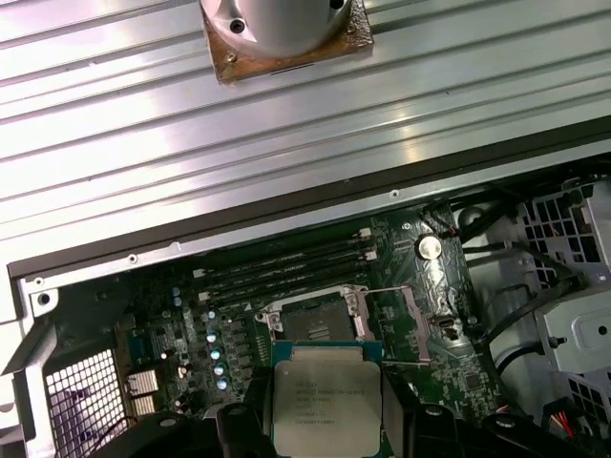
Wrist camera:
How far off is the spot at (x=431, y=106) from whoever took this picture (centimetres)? roughly 37.0 cm
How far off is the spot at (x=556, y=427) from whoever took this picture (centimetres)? roughly 30.0 cm
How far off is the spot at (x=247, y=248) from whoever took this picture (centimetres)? roughly 34.0 cm
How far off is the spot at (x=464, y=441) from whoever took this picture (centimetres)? roughly 10.1 cm
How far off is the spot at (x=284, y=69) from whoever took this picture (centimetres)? roughly 37.0 cm
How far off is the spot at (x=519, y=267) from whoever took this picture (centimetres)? roughly 34.9 cm
